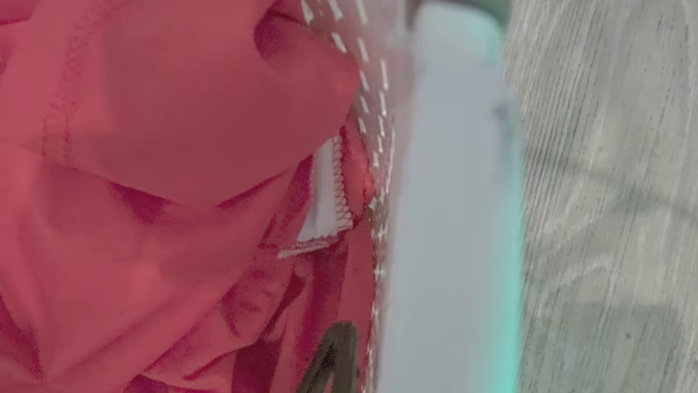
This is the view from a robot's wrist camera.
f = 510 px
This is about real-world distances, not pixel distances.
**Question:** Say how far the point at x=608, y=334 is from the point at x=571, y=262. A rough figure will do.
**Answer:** That's roughly 3 cm.

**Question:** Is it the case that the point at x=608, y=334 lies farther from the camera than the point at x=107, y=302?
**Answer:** yep

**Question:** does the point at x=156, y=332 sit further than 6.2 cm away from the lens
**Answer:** yep

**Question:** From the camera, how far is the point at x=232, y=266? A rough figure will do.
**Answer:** About 14 cm.

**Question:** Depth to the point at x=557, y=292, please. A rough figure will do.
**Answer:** I'd say 20 cm.

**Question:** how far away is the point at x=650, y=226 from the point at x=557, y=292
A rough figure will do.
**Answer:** Just about 5 cm.

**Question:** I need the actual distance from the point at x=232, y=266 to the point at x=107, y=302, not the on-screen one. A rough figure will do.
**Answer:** About 3 cm apart.

